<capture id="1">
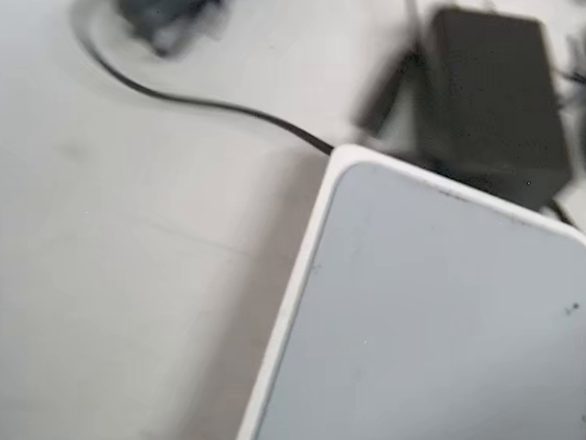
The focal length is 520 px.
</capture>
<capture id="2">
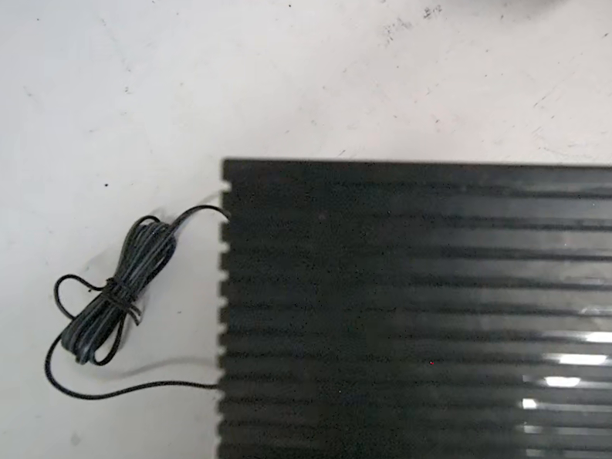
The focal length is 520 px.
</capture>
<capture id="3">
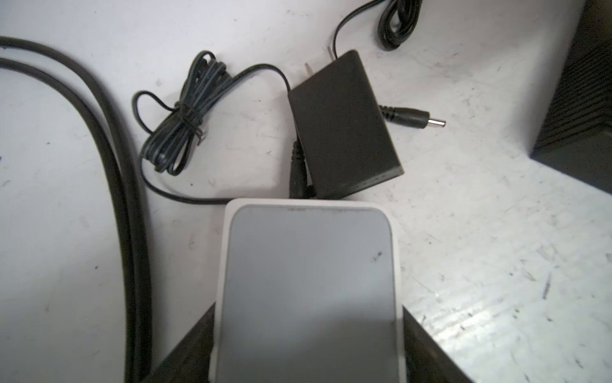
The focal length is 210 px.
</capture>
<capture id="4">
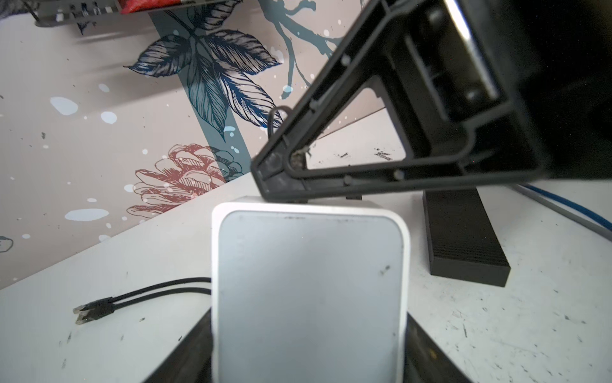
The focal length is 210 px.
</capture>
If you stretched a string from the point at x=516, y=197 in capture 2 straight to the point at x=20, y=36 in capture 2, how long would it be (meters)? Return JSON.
{"value_m": 0.37}
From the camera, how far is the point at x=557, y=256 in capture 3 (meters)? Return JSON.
{"value_m": 0.10}
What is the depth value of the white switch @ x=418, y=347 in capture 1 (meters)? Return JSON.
{"value_m": 0.10}
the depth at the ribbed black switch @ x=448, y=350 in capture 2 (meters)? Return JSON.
{"value_m": 0.07}
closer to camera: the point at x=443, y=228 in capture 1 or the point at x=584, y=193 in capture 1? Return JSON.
{"value": "point at x=443, y=228 in capture 1"}
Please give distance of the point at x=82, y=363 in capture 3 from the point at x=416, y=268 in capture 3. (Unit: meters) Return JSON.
{"value_m": 0.16}
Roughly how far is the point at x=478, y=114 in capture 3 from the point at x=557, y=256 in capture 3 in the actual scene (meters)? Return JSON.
{"value_m": 0.07}
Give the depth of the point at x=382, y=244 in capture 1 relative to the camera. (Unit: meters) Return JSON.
{"value_m": 0.11}
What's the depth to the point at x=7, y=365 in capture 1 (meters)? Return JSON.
{"value_m": 0.12}
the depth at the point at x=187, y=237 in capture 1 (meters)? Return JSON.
{"value_m": 0.13}
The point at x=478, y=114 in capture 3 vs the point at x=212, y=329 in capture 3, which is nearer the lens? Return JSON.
{"value": "point at x=212, y=329 in capture 3"}
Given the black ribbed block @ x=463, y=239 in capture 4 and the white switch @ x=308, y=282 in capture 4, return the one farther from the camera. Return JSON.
{"value": "black ribbed block"}
